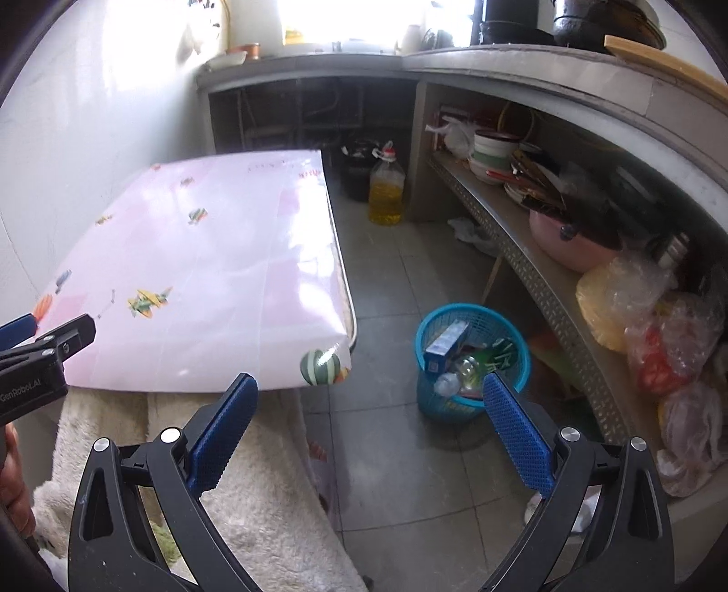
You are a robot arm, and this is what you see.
Q1. Determine whether the surface at (345, 71) is located at a distance greater than 450 mm from the camera.
A1. Yes.

Q2. need distance the surface at (159, 178) to the surface at (211, 349)
A2. Looks like 628 mm.

Q3. Which is closer to the camera if you compare the surface at (390, 510) and the surface at (315, 84)?
A3. The surface at (390, 510), by the look of it.

